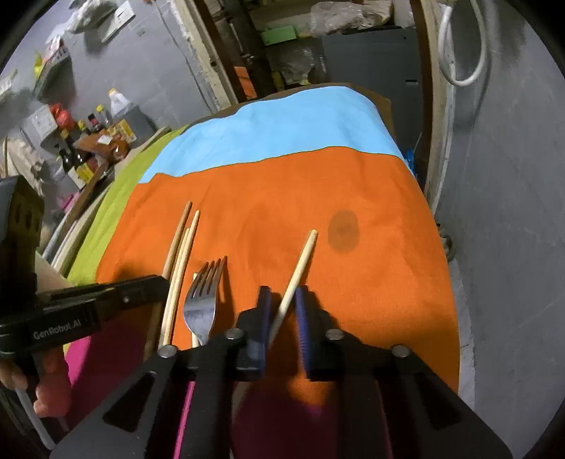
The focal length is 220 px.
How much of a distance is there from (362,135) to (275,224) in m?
0.128

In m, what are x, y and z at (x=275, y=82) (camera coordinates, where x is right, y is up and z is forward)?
(-0.032, 1.111, 1.290)

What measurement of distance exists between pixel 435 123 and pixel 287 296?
2.639ft

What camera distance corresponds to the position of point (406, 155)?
95.9cm

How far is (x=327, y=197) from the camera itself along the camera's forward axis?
0.508ft

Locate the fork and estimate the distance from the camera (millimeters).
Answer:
(205, 297), 121 millimeters

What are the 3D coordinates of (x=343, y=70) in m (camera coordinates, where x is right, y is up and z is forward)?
(0.269, 0.709, 0.704)

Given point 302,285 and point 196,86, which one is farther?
point 196,86

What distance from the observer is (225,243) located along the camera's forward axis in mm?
163

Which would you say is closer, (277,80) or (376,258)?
(376,258)

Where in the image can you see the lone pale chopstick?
(304, 258)

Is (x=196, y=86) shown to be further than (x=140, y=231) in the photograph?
Yes

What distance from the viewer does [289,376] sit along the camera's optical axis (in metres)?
0.091

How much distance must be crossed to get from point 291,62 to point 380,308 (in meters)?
1.892

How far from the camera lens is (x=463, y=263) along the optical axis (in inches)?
27.08

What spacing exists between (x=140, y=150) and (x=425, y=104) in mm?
997

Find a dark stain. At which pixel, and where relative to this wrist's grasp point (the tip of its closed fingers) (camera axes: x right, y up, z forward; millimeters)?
[343,230], offset (39, 40, 7)

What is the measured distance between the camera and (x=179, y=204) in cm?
21.6

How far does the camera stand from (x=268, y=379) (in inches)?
3.66

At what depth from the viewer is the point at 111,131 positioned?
57.7 cm
